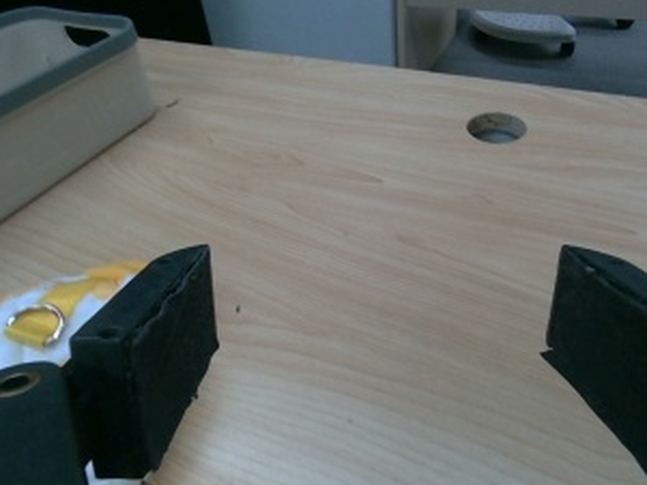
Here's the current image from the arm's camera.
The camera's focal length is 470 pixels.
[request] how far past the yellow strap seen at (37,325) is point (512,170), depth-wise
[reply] About 13.1 cm.
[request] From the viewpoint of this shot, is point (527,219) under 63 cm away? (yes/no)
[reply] Yes.
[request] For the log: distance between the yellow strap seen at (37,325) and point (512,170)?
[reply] About 32.0 cm.
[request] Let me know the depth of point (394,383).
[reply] About 24.2 cm.
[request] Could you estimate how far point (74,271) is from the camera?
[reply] About 33.5 cm.
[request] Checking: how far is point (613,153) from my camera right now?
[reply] About 35.1 cm.
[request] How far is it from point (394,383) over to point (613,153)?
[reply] About 25.9 cm.
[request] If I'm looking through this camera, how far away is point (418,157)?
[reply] About 37.9 cm.
